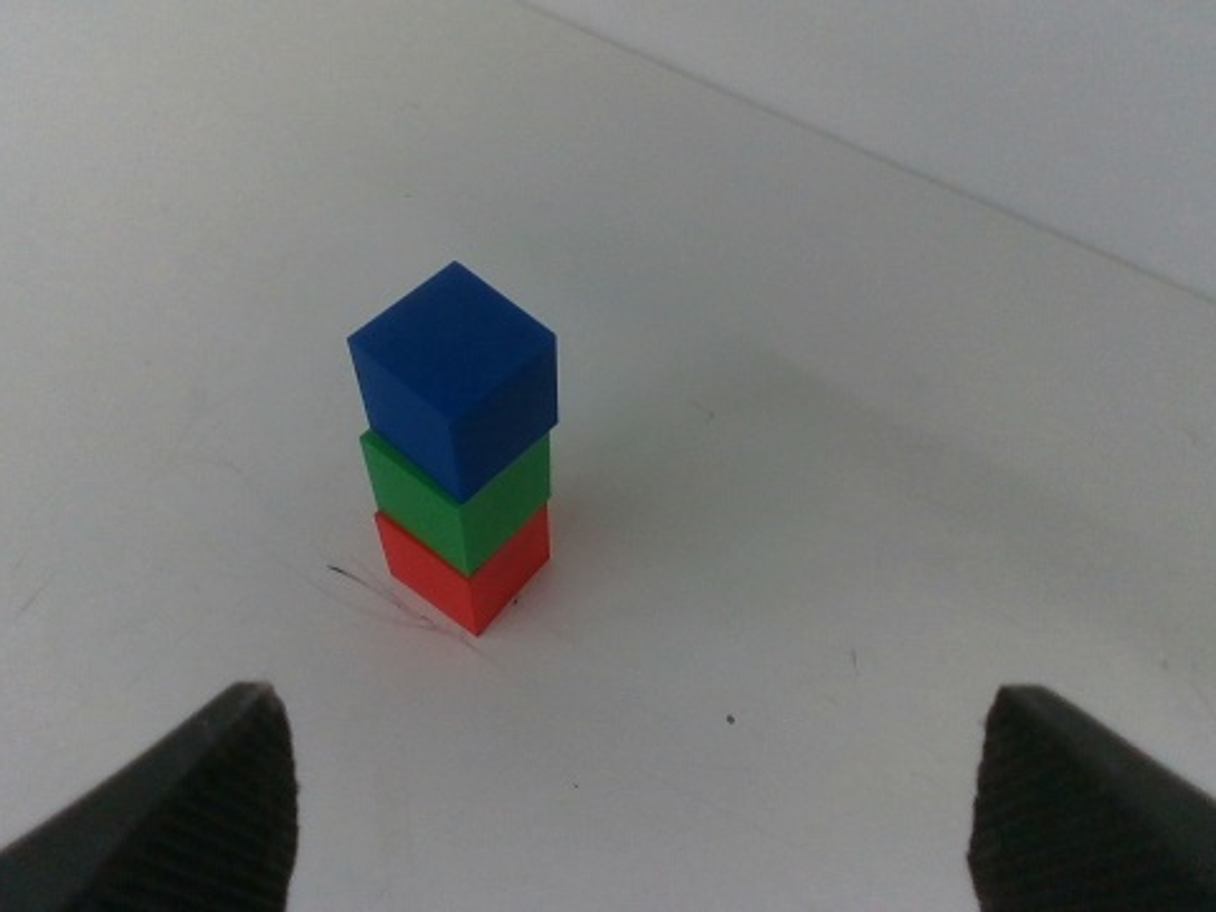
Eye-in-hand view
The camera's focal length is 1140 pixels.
Find the true width of the blue cube @ (454, 353). Tell me briefly.
Answer:
I'd put it at 6.8 centimetres.
How far away does the blue cube @ (454, 353) sit from the point where this was shot? Tell me briefly.
Answer:
Roughly 37.5 centimetres.
